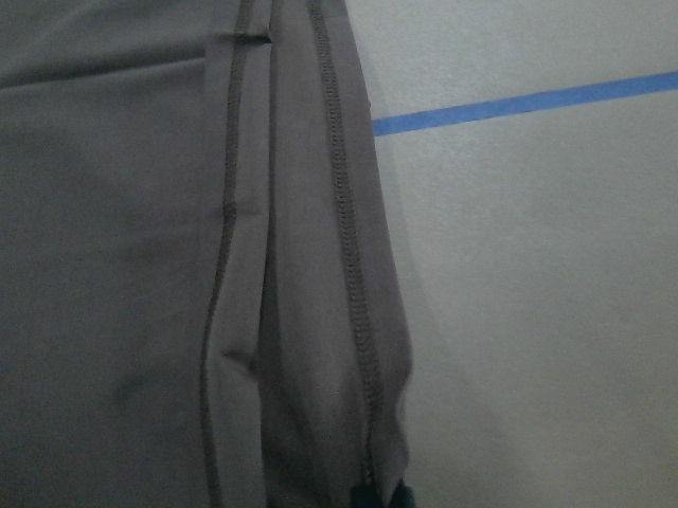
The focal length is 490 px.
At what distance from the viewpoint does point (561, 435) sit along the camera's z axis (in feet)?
0.589

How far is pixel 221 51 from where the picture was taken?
0.257m

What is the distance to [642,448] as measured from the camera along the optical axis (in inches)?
6.91

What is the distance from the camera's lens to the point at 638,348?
189 millimetres

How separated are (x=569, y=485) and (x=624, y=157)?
14.2 cm

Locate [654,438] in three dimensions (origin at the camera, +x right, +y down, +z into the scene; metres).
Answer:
(0.113, 0.067, 0.176)

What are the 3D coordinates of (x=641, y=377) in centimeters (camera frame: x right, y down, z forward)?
(11.4, 4.7, 18.5)

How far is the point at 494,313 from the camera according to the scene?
0.653 feet

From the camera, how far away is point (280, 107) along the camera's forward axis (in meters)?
0.237

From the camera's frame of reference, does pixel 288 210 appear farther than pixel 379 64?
No

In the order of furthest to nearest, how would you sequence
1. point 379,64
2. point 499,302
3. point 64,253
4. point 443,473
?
1. point 379,64
2. point 64,253
3. point 499,302
4. point 443,473

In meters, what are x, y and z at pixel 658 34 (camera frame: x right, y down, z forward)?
(0.160, -0.110, 0.245)

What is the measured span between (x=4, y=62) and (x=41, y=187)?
0.083m

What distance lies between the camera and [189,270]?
22.3cm

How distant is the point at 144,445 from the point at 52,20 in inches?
9.48

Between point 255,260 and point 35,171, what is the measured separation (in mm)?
136

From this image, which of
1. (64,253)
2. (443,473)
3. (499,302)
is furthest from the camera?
(64,253)

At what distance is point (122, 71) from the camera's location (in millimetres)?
269

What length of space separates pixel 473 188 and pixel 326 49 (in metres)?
0.105

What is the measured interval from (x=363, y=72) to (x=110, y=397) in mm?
195

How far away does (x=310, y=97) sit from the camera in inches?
9.41

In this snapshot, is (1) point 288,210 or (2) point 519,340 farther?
(1) point 288,210

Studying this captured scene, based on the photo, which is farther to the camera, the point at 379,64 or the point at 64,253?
the point at 379,64
